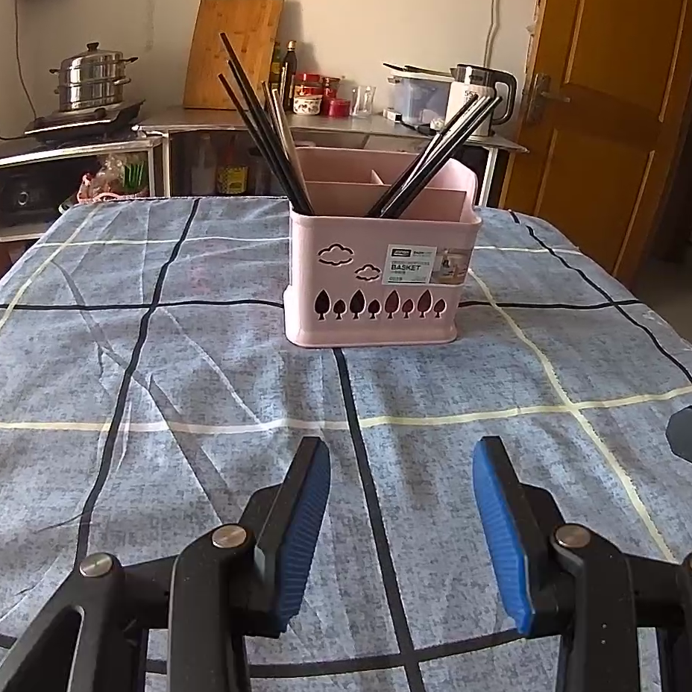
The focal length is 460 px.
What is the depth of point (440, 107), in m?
1.444
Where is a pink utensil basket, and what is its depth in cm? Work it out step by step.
Pixel: (366, 281)
Edge pixels: (290, 244), (469, 259)
Apparent size = √((469 − 290)² + (259 − 244)²) = 180 px
Physical size ≈ 14.0 cm
Distance from the camera = focal length × physical size ÷ apparent size = 460 × 14.0 ÷ 180 = 35.8 cm
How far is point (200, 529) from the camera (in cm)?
20.9
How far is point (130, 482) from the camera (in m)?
0.221
